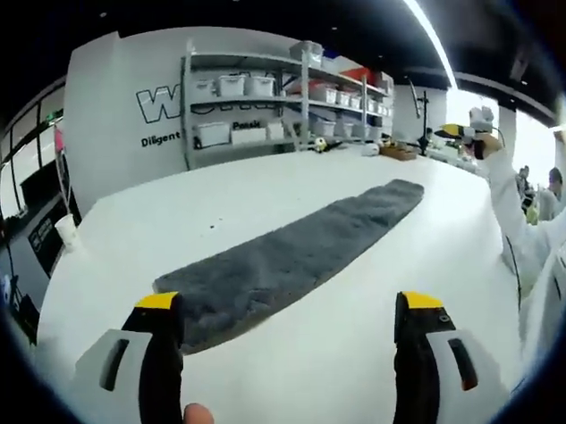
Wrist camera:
From the dark grey towel near (292, 248) to the spot at (380, 97) it is 5303 mm.
A string stretched from the spot at (152, 189) to the white table near (266, 181) would measure 462 mm.
The camera's distance to the spot at (380, 97) is greater than its distance to the spot at (284, 161) by 2907 mm.
As far as I can tell, the dark grey towel near (292, 248) is 282 mm from the camera.
The estimated depth of the white table near (266, 181) from the camera is 625 mm.
